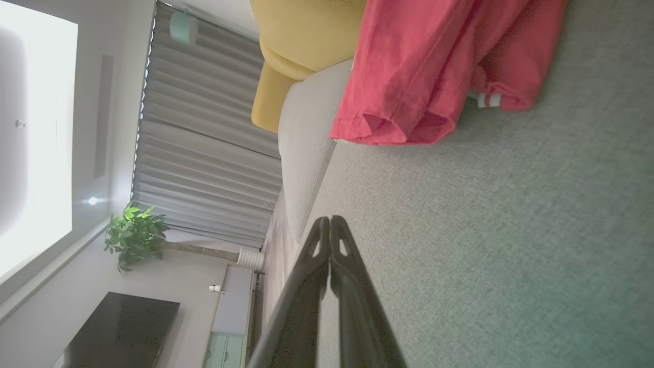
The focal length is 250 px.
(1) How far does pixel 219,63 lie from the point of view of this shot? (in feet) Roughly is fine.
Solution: It's about 11 ft away.
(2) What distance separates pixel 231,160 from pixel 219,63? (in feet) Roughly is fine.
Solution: Looks like 4 ft.
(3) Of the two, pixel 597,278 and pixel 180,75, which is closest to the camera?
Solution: The closer one is pixel 597,278.
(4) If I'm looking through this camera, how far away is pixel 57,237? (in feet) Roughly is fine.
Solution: I'd estimate 9 ft.
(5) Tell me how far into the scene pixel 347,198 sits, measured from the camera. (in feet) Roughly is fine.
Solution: Somewhere near 1 ft.
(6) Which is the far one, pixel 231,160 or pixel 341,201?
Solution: Pixel 231,160.
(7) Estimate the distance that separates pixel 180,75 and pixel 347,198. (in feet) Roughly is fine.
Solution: Roughly 13 ft in a straight line.
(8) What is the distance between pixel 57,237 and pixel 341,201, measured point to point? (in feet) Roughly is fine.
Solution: Around 13 ft.
